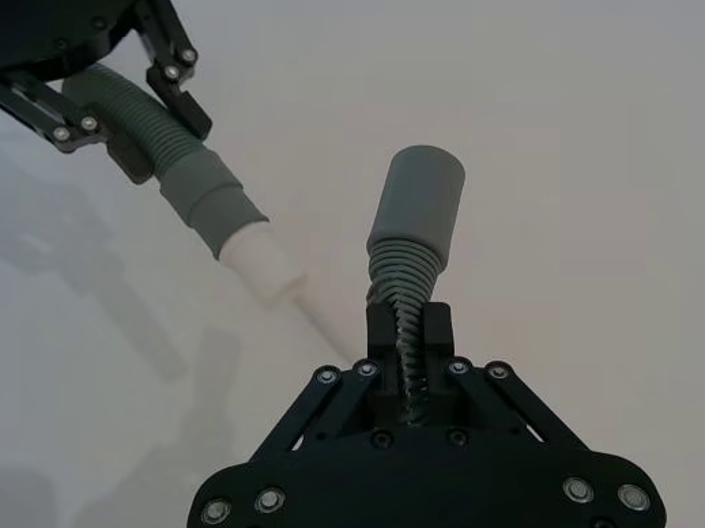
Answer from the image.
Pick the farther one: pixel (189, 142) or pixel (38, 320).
pixel (38, 320)
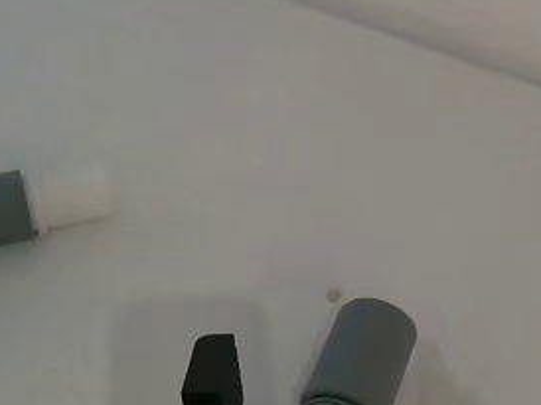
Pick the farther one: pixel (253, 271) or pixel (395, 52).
pixel (395, 52)
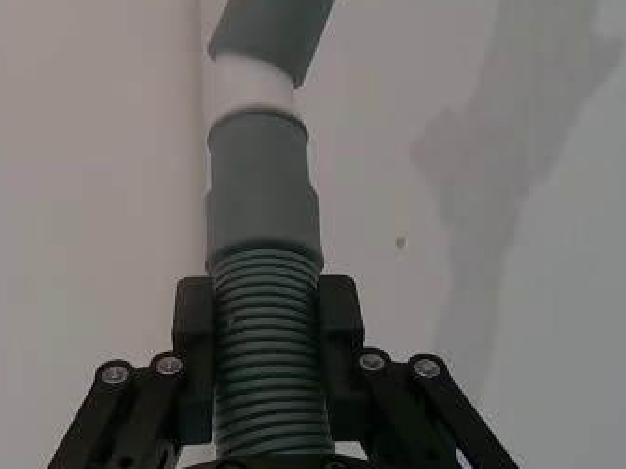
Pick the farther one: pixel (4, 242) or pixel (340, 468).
pixel (4, 242)
